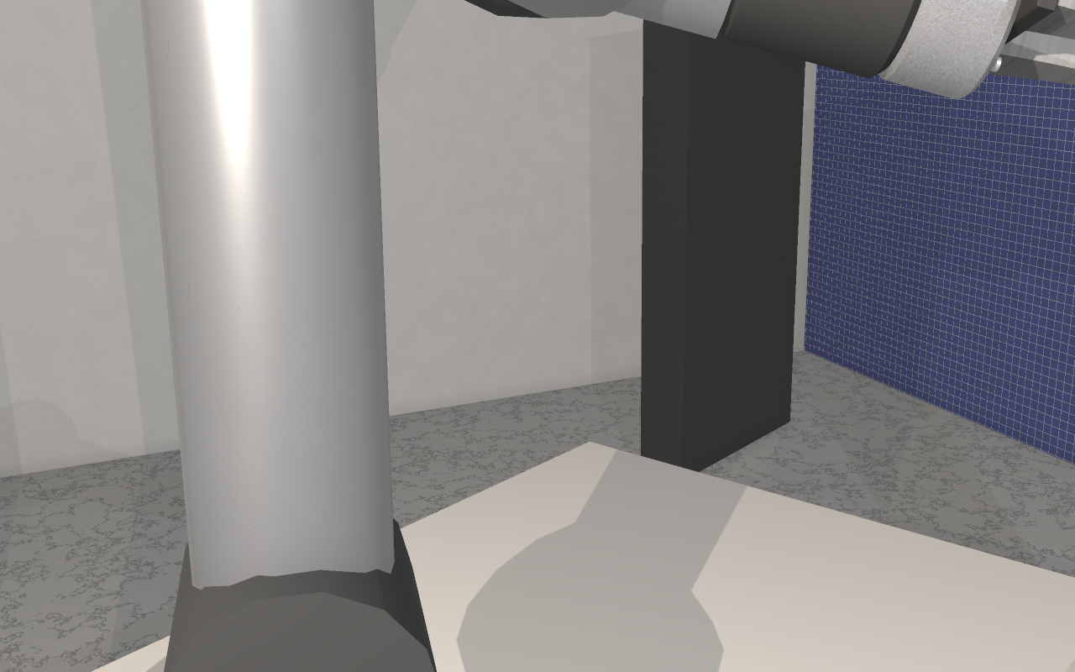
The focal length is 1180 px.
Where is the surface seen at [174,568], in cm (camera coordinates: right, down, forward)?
(-84.4, 54.0, 274.2)

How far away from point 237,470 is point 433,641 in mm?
437

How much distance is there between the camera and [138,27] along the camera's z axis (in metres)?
3.15

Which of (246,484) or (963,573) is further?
(963,573)

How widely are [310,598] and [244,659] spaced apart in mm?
26

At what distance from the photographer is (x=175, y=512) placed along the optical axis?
304.2 cm

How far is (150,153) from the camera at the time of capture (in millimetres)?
3242

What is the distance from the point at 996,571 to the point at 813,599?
0.14 m

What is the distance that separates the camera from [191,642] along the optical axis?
1.078 ft

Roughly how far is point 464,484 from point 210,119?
291.6cm

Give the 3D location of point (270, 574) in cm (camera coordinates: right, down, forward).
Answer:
(-7.7, 6.9, 34.2)

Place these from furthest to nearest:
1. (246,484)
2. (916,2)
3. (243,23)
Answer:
1. (916,2)
2. (246,484)
3. (243,23)

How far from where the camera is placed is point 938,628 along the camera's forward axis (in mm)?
746

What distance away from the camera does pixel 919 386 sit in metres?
3.77

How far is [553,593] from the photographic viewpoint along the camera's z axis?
800 mm

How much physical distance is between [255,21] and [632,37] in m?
3.57

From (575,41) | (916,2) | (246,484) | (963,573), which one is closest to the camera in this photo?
(246,484)

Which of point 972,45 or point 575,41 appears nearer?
point 972,45

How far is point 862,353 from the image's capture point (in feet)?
13.18

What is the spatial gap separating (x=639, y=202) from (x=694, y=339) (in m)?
0.92

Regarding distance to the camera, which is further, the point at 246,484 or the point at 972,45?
the point at 972,45

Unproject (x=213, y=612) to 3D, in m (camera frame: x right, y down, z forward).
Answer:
(-0.092, 0.078, 0.334)

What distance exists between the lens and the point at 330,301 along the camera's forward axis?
12.90 inches
